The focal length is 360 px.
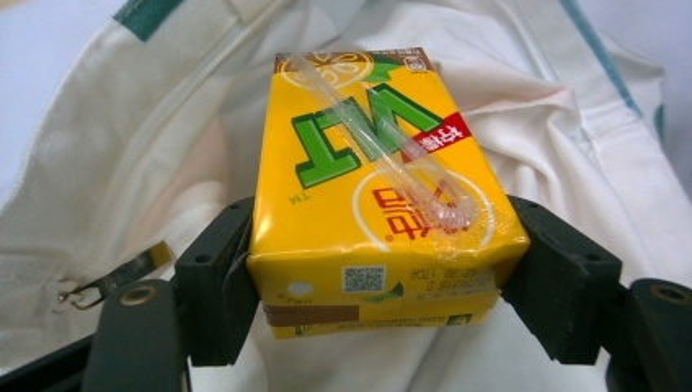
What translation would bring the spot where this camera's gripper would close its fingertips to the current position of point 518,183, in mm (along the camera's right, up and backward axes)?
(73, 13, -57)

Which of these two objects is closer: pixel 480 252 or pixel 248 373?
pixel 480 252

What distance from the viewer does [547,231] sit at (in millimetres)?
76

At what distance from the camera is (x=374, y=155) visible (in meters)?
0.09

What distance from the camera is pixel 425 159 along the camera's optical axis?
0.298 feet

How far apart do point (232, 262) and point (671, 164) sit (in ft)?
0.85

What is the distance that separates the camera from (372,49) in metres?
0.20

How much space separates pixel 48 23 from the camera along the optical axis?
0.26m

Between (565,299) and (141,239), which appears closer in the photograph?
(565,299)

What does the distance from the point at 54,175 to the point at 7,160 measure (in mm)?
159

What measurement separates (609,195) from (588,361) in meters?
0.11

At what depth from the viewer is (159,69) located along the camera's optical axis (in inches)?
4.41

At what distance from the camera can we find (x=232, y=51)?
5.11 inches

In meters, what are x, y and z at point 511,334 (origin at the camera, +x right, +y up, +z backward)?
(0.062, -0.052, -0.133)

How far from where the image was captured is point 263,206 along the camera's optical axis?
3.27 inches

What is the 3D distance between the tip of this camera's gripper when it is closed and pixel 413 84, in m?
0.05

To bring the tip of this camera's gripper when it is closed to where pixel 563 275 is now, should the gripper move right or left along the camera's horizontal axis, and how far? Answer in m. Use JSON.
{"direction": "right", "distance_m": 0.032}

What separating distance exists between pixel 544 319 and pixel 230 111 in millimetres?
195

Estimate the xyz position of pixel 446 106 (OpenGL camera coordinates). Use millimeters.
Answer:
(31, 27, -108)

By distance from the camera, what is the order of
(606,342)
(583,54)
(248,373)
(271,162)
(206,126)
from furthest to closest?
(583,54), (206,126), (248,373), (271,162), (606,342)

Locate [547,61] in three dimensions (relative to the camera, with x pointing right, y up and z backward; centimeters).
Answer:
(10.9, 7.3, -19.0)

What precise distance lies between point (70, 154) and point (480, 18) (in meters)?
0.21

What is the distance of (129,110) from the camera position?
0.367 ft

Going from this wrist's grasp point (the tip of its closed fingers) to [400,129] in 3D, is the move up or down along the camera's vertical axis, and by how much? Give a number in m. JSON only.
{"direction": "up", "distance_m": 0.026}

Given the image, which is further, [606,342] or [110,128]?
[110,128]

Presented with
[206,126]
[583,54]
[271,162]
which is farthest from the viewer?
[583,54]
